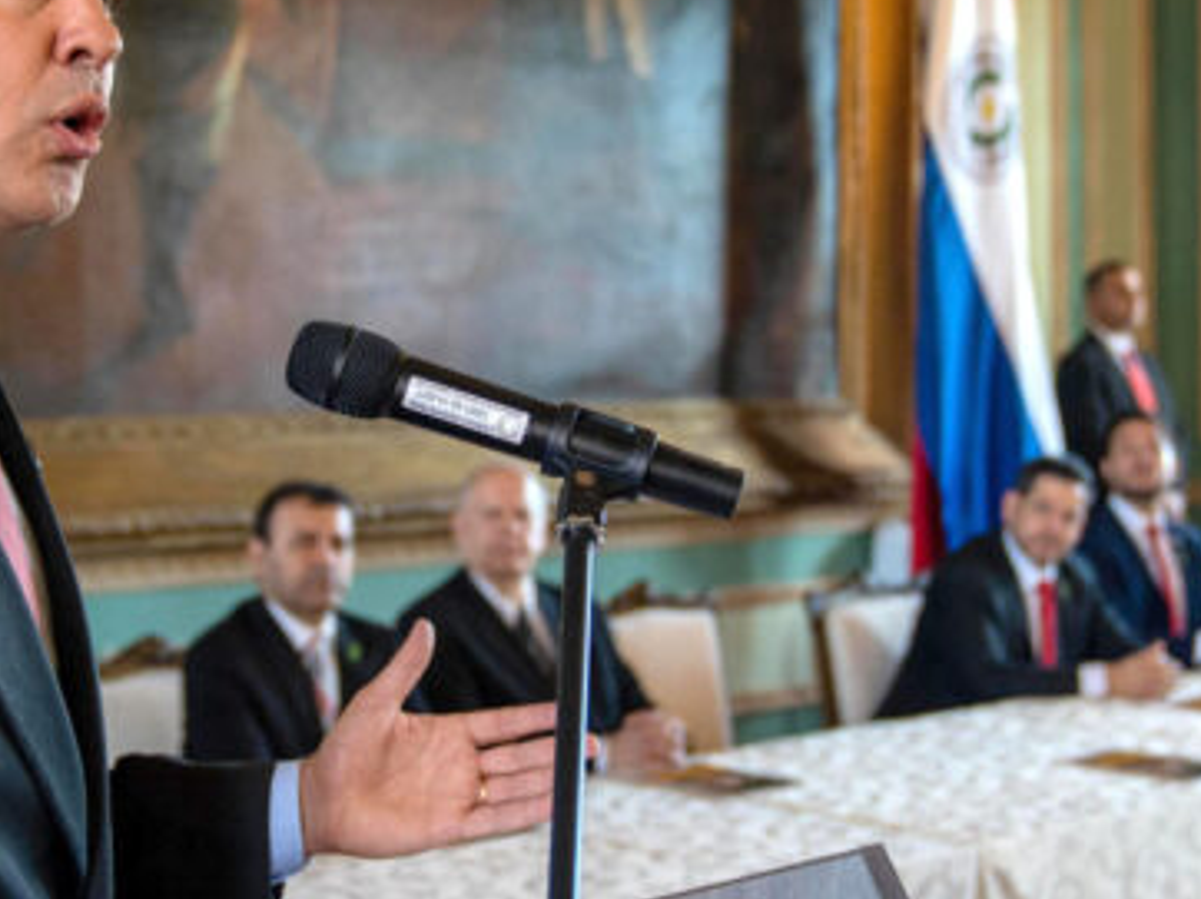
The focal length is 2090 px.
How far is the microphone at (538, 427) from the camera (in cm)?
109.4
